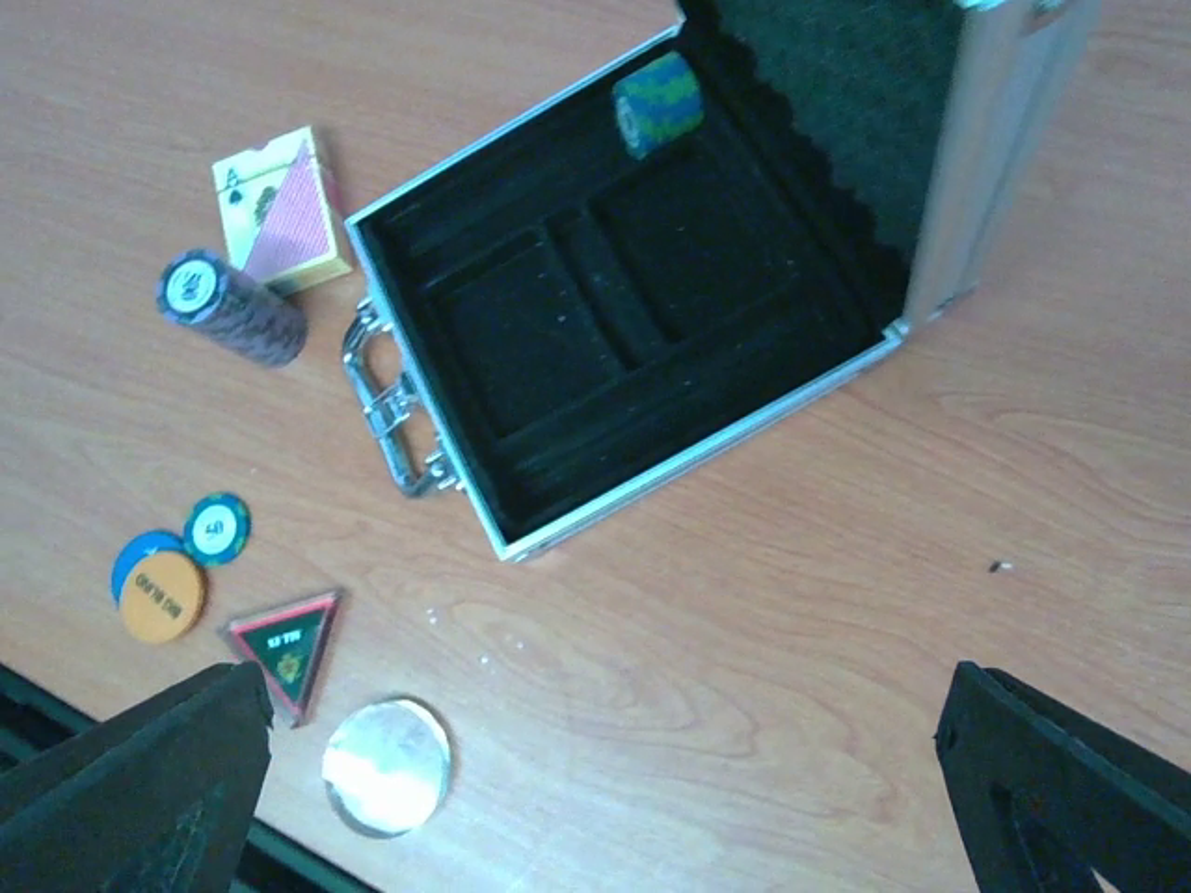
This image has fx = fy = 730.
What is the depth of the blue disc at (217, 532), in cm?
40.1
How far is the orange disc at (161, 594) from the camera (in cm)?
38.6
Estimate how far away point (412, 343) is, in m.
0.365
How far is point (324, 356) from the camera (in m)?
0.410
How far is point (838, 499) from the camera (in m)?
0.341
